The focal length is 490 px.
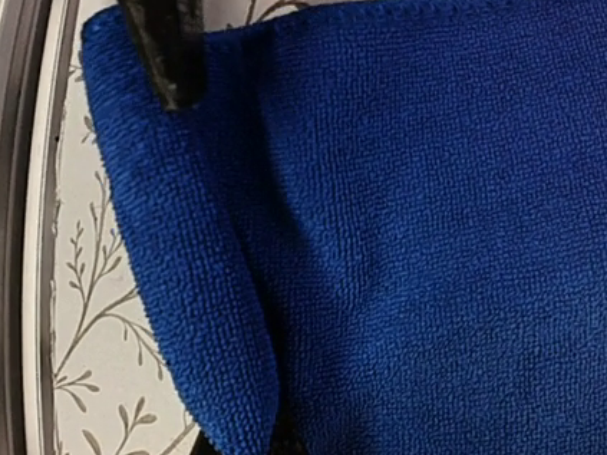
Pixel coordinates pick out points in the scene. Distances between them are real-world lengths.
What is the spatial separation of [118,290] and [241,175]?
0.184 ft

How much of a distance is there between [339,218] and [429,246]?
20 mm

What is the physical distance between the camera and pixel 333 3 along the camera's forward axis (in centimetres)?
11.0

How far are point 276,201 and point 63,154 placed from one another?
8.2cm

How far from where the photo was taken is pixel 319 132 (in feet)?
0.351

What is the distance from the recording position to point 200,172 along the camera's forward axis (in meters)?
0.089

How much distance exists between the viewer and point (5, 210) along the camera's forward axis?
0.166m

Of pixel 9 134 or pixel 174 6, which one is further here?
pixel 9 134

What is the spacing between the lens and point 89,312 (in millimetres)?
135

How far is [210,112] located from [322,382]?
62 mm

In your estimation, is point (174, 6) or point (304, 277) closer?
point (174, 6)

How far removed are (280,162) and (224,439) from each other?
6.0 centimetres

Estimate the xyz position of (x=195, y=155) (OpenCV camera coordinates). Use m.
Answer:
(-0.020, -0.014, 0.090)

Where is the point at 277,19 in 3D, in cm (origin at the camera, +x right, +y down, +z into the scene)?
(-0.6, -5.1, 11.3)

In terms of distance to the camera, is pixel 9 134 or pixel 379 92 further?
pixel 9 134

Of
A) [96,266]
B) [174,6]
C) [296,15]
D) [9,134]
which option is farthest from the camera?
[9,134]

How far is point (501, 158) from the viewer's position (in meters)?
0.096

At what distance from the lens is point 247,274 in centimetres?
9.1

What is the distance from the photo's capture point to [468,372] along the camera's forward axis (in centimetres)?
9.4

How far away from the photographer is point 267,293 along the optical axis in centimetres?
10.3

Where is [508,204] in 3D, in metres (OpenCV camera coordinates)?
(0.042, -0.004, 0.095)

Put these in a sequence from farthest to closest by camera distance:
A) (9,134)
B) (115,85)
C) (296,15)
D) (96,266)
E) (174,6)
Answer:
(9,134)
(96,266)
(296,15)
(115,85)
(174,6)

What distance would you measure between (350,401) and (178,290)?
4.4cm
